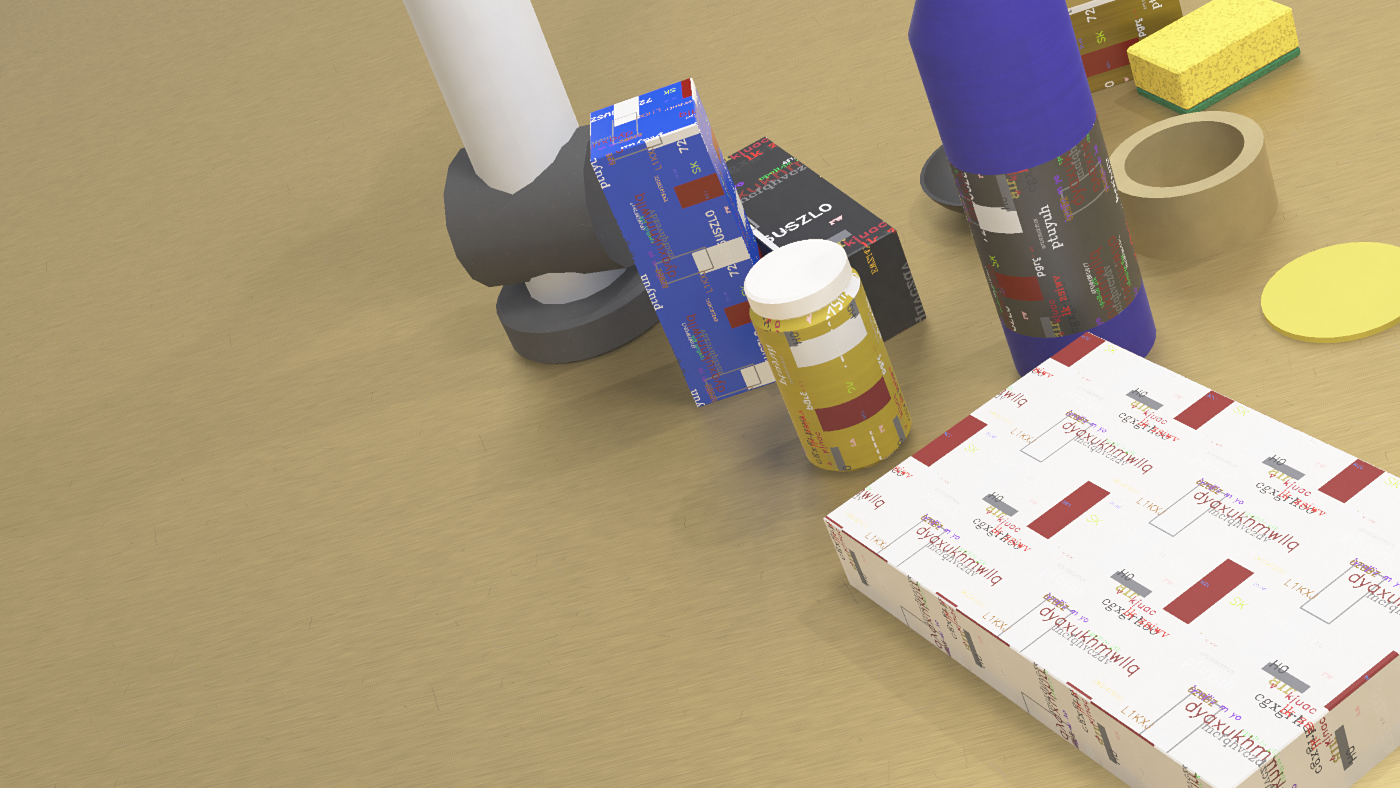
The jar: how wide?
I'd say 0.07 metres.
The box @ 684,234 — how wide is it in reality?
Close to 0.08 metres.
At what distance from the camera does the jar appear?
Around 1.18 metres.
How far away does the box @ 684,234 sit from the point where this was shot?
About 1.28 metres from the camera.
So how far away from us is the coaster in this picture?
1.20 metres or so.
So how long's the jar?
Looks like 0.14 metres.
